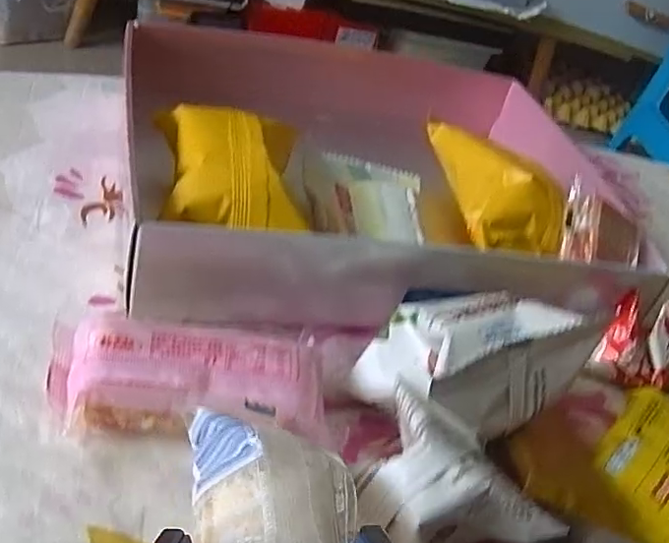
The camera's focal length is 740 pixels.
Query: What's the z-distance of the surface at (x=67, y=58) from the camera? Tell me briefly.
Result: 1.093 m, roughly.
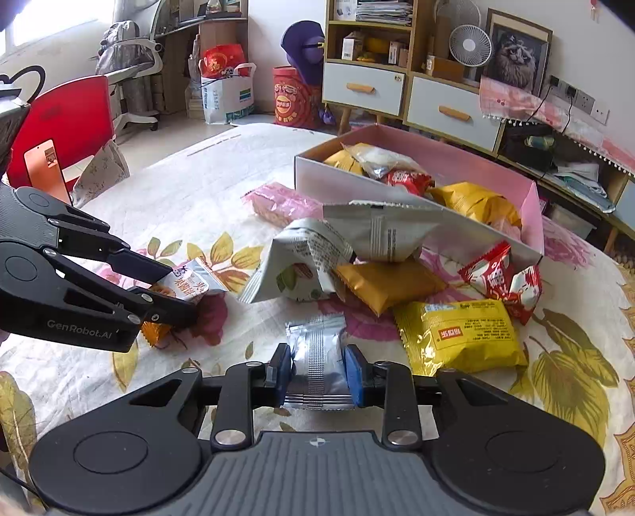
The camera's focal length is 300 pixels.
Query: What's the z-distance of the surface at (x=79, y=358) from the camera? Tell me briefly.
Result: 0.154 m, roughly.
